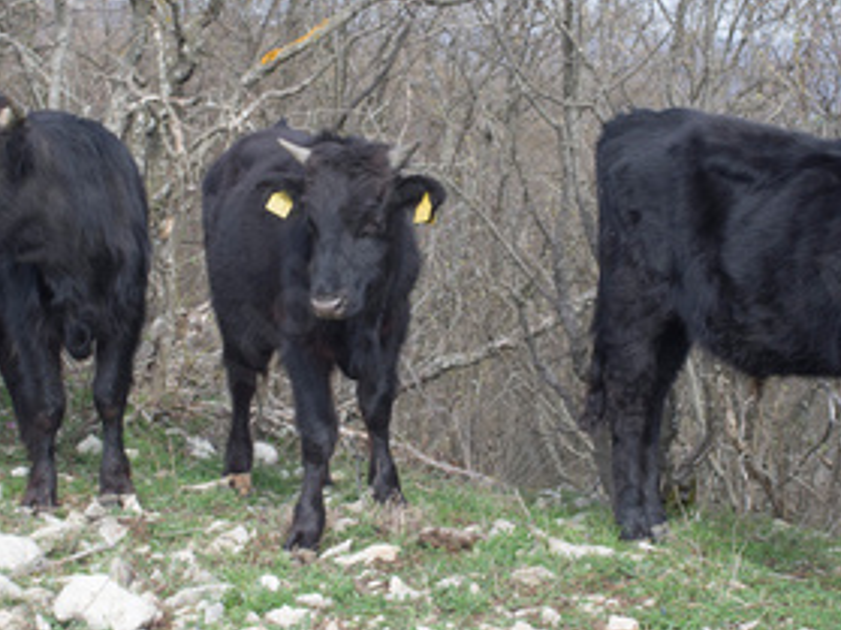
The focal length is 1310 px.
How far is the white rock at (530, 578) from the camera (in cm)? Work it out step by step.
Opposite edges: (510, 578), (555, 576)
Actual span ≈ 18.4 cm
Apparent span = sqrt((555 - 510)^2 + (578 - 576)^2) = 45 px
Depth = focal length * actual span / apparent span = 1310 * 18.4 / 45 = 535.6 cm
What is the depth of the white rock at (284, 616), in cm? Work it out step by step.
Opposite edges: (268, 622), (307, 609)
Actual span ≈ 15.2 cm
Apparent span = sqrt((307 - 268)^2 + (622 - 609)^2) = 41 px
Depth = focal length * actual span / apparent span = 1310 * 15.2 / 41 = 485.7 cm
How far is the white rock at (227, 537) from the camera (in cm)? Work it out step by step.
Opposite edges: (209, 549), (252, 534)
Actual span ≈ 20.5 cm
Apparent span = sqrt((252 - 209)^2 + (549 - 534)^2) = 46 px
Depth = focal length * actual span / apparent span = 1310 * 20.5 / 46 = 583.8 cm
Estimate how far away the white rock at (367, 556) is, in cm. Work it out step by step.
Opposite edges: (336, 559), (400, 551)
Actual span ≈ 27.4 cm
Apparent span = sqrt((400 - 336)^2 + (559 - 551)^2) = 64 px
Depth = focal length * actual span / apparent span = 1310 * 27.4 / 64 = 560.8 cm
